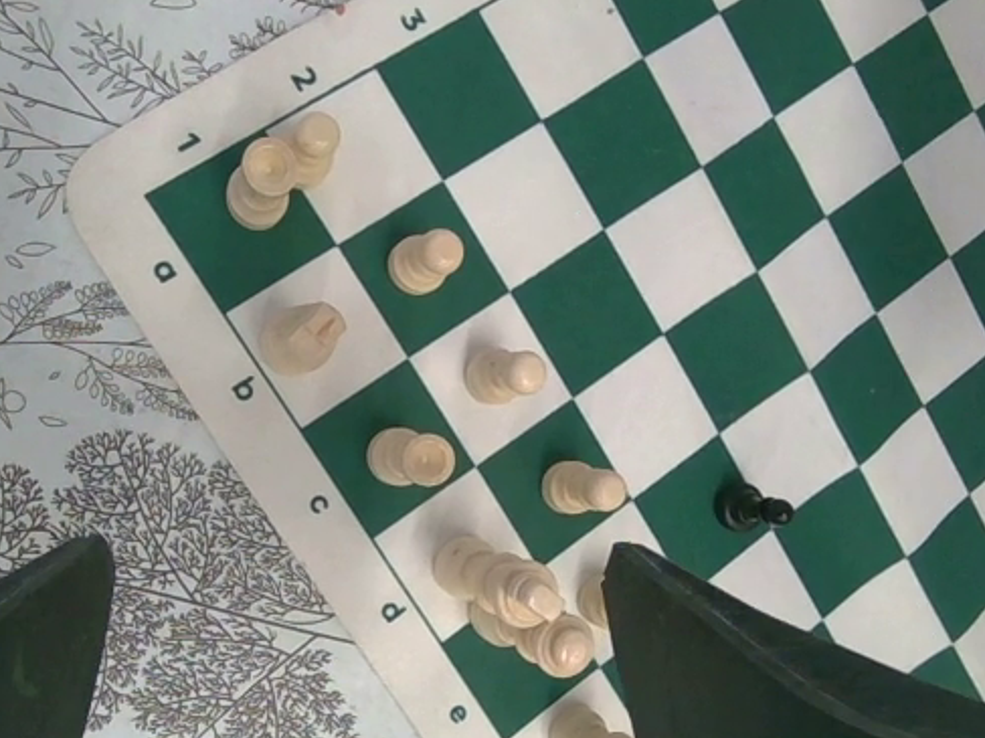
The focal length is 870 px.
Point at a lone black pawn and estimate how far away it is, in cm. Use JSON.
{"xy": [753, 508], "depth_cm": 27.0}
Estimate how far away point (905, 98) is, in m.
0.290
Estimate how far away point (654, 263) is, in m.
0.267
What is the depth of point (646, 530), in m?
0.268
